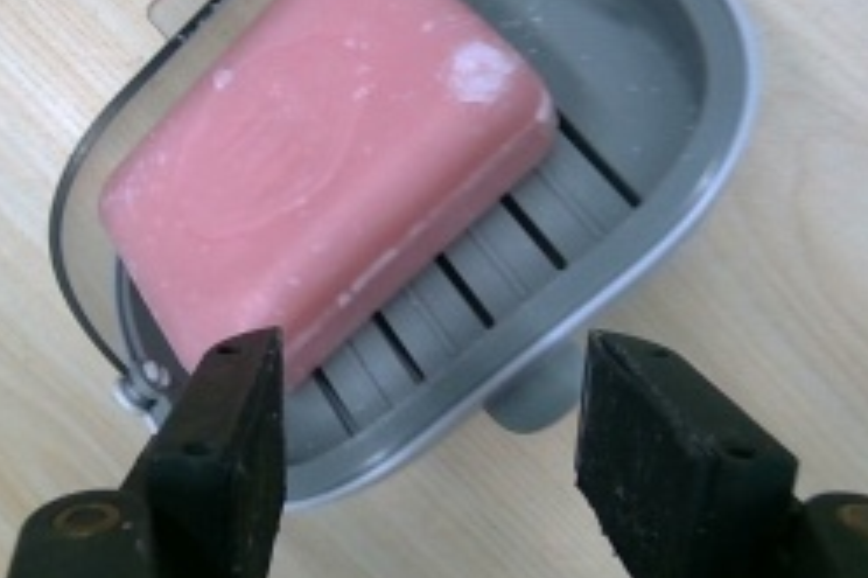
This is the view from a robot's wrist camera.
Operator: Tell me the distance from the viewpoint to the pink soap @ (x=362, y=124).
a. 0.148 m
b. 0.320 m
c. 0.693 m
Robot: a
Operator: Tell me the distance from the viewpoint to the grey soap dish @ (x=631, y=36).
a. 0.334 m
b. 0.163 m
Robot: b
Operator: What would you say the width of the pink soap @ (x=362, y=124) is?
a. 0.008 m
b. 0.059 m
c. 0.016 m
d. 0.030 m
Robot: b
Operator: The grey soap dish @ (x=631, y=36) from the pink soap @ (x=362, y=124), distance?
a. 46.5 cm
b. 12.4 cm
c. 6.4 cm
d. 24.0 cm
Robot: c
